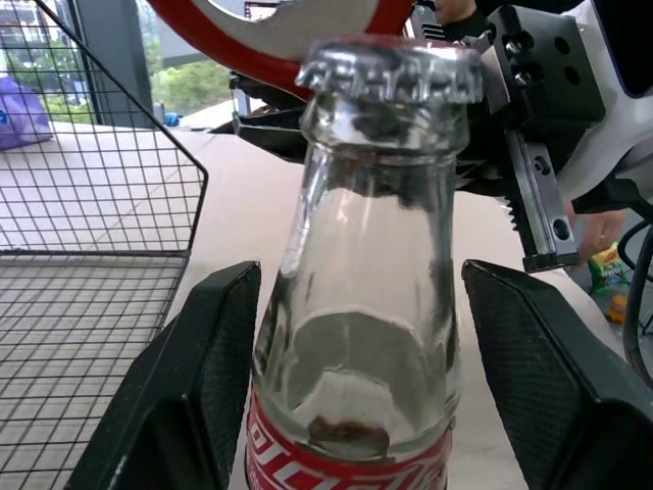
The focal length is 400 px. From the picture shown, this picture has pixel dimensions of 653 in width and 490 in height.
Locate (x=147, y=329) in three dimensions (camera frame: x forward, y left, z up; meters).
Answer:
(0.244, 0.110, -0.051)

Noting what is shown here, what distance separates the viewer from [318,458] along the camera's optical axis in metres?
0.076

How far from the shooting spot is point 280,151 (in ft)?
0.423

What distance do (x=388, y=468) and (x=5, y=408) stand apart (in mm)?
206

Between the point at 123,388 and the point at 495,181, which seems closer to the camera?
the point at 123,388

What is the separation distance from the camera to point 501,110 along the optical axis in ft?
0.407

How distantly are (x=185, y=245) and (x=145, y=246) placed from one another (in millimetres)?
31

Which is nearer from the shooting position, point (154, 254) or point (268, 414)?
point (268, 414)

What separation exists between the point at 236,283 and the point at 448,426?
0.054 meters

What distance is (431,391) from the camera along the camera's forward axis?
78 millimetres

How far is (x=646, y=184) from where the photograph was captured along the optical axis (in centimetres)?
15.0

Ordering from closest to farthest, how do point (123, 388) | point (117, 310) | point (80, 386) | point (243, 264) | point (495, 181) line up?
point (123, 388)
point (243, 264)
point (495, 181)
point (80, 386)
point (117, 310)

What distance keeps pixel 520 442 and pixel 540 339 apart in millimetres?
20

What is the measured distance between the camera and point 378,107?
68 mm

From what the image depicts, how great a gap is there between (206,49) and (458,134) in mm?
60

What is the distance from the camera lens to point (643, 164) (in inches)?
5.75

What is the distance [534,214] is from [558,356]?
0.071 meters

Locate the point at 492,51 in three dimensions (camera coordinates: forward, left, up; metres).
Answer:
(0.126, -0.052, 0.061)

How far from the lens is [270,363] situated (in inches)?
3.10

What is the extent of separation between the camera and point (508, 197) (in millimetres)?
132

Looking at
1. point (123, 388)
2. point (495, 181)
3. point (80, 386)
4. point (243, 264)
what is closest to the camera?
point (123, 388)

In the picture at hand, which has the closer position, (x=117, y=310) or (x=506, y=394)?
(x=506, y=394)

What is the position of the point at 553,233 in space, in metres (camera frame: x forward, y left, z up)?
(0.120, -0.068, 0.004)
